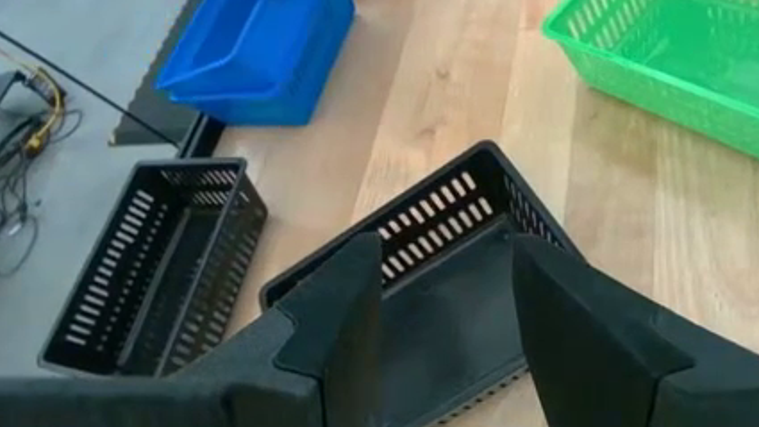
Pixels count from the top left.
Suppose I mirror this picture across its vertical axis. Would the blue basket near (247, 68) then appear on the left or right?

right

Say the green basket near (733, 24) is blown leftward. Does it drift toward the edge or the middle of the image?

the middle

